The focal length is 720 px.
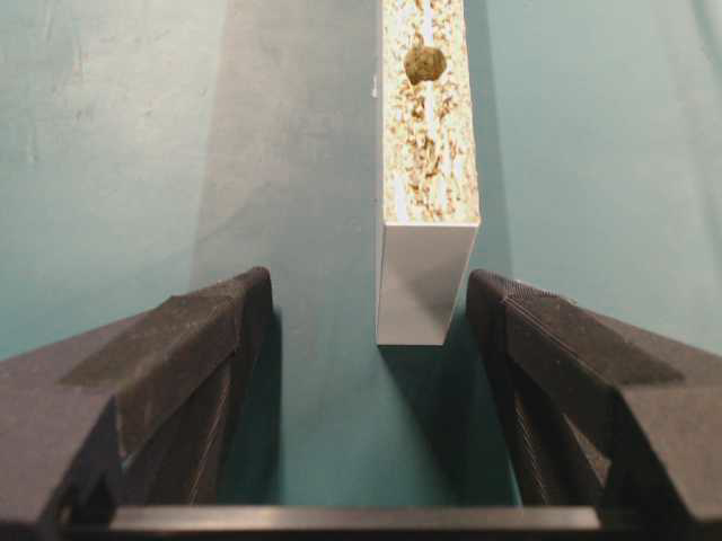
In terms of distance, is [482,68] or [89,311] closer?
[89,311]

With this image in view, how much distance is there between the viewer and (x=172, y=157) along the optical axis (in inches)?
6.38

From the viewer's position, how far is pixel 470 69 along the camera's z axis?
17.4 centimetres

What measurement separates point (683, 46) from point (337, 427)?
0.128 metres

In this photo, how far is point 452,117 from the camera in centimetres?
11.7

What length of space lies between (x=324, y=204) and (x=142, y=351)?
71 millimetres

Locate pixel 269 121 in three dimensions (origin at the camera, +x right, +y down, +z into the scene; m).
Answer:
(-0.018, -0.034, 0.167)

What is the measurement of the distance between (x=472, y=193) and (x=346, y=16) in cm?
9.5

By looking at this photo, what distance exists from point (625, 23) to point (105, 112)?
0.427 feet

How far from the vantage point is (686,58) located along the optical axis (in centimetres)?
17.7

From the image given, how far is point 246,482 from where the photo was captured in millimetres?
131

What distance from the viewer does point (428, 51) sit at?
13.7cm

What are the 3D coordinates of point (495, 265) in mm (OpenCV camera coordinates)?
(31, 0, 151)

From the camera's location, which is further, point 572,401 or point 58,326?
point 58,326

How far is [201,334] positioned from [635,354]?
0.199 ft

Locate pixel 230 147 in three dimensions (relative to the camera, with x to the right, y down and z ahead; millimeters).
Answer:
(-27, -27, 163)

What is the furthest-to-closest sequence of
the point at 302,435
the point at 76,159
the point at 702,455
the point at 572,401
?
the point at 76,159 > the point at 302,435 > the point at 572,401 > the point at 702,455

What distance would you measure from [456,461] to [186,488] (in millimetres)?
49

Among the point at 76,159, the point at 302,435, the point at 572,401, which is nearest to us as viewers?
the point at 572,401

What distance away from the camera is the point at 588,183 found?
6.30 inches

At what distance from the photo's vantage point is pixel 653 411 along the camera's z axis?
2.97 inches

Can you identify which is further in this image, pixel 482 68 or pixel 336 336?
pixel 482 68

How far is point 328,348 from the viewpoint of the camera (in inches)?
5.61
